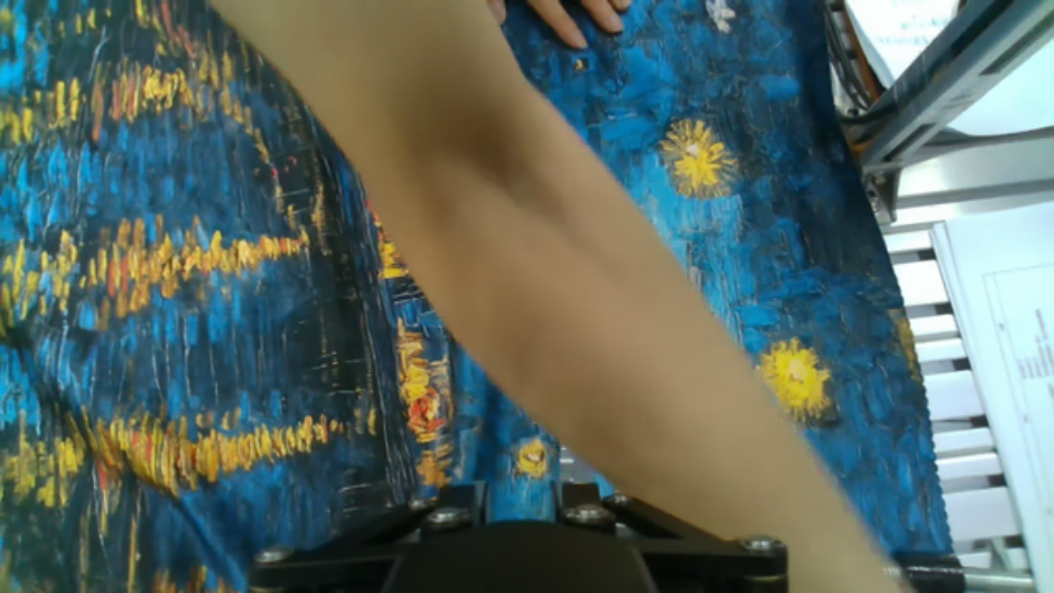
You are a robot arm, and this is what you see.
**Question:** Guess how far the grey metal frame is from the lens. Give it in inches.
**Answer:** 14.1 inches.

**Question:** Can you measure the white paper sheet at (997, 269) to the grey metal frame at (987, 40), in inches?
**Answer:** 8.9 inches.

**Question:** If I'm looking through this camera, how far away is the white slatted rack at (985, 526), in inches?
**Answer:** 19.6 inches.

